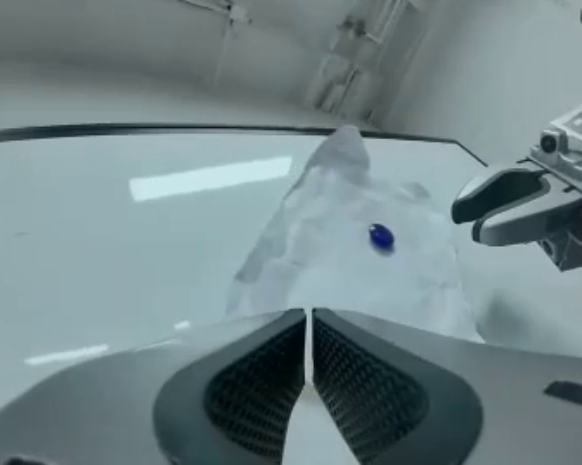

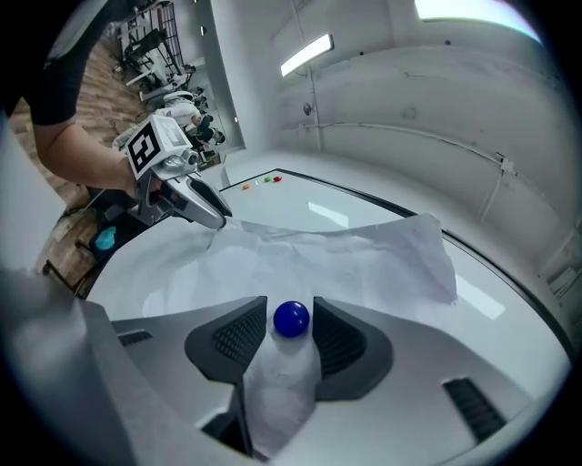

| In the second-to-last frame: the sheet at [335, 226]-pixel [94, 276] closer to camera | Pixel [94, 276]. |
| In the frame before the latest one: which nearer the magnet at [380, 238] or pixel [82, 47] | The magnet at [380, 238]. |
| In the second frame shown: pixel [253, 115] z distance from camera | 257.7 cm. |
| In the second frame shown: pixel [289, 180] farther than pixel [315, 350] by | 33.3 cm. |
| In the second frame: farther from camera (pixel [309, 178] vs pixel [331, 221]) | Pixel [309, 178]. |
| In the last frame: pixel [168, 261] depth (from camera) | 21.6 cm. |
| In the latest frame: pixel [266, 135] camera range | 297.8 cm. |
